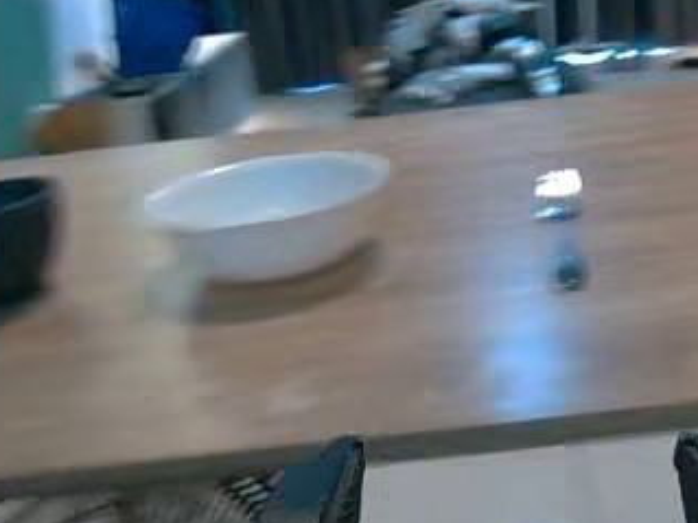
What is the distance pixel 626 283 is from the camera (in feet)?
1.455

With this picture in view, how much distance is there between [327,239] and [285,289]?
0.125 feet

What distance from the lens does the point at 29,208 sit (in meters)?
0.539

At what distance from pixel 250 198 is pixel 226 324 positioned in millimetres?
146

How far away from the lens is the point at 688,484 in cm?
9.6

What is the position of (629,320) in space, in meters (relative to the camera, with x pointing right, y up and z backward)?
(0.131, -0.027, -0.405)

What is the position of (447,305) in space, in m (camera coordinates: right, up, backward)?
(0.051, -0.022, -0.450)

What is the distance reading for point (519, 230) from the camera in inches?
21.18

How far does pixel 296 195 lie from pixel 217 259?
0.340 ft

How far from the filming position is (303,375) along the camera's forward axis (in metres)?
0.404

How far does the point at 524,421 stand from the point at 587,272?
146 mm

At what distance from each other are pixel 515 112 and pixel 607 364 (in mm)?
557

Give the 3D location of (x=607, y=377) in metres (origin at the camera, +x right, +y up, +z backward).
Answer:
(0.108, -0.048, -0.361)

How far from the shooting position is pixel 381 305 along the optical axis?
462 mm

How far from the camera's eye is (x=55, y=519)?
58.6 cm

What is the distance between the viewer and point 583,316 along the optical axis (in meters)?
0.418

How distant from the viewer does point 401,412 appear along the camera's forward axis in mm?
357
